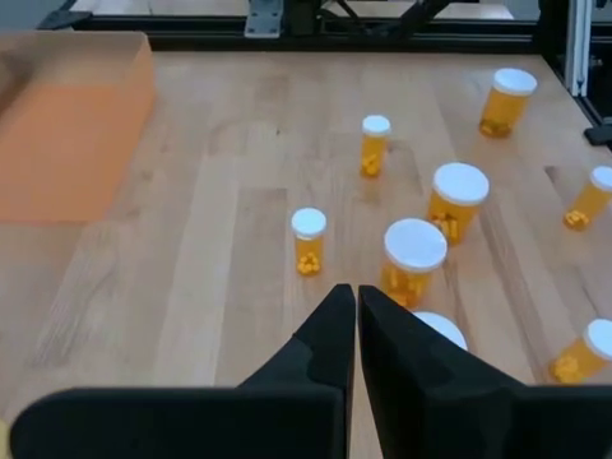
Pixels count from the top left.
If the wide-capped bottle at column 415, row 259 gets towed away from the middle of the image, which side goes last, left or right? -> Left
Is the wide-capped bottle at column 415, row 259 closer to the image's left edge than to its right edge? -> No
